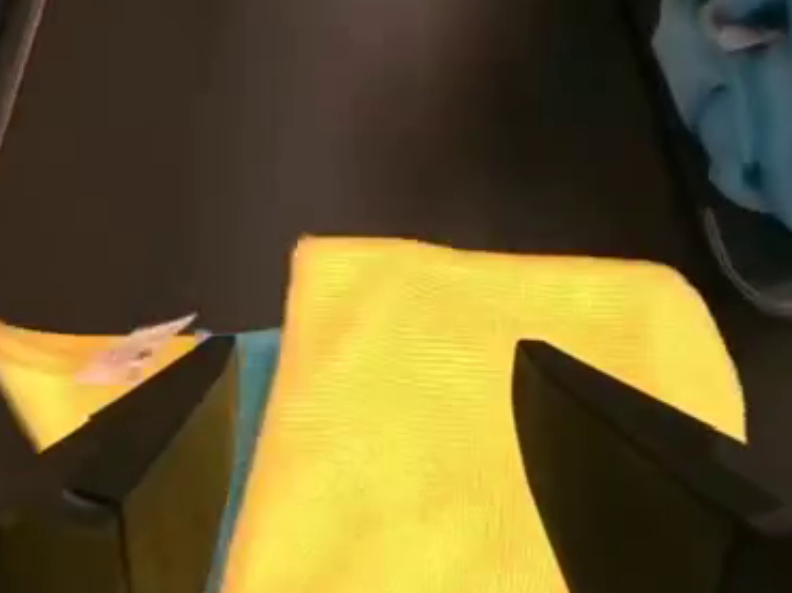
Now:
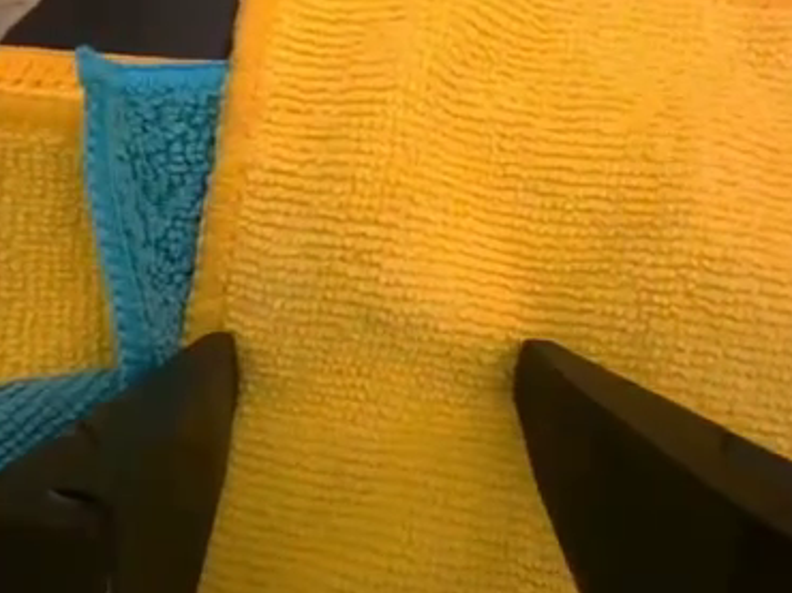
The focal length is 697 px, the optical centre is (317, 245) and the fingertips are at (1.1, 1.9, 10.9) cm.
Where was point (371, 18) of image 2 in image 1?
[352, 294]
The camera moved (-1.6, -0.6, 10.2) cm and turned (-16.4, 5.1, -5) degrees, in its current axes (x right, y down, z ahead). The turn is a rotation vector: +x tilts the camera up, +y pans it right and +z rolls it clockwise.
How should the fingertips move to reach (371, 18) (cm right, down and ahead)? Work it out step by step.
Match in image 1: (352, 294)
Lens distortion: small
Corrected for the turn = (352, 294) rotated by (16.4, -5.1, 5) degrees = (294, 92)
Parallax in x = 294 - 371 = -77 px
Pixels from centre = 294 - 317 = -23 px
Depth = (focal length * move right - pixels from centre * move ahead) / parallax = (697 * (-1.6) - (-23) * 10.2) / (-77) = (-1115.2 - (-234.6)) / (-77) = -880.6 / (-77) = 11.4 cm
Right of the camera = (x - centre x) * depth / focal length = (371 - 317) * 11.4 / 697 = 0.9 cm
Down from the camera = (y - centre y) * depth / focal length = (18 - 245) * 11.4 / 697 = -3.7 cm
From the fingertips = (right, down, depth) - fingertips = (0.9, -3.7, 11.4) - (1.1, 1.9, 10.9) = (-0.2, -5.6, 0.5) cm
Would closing now pinch that exact spot? no
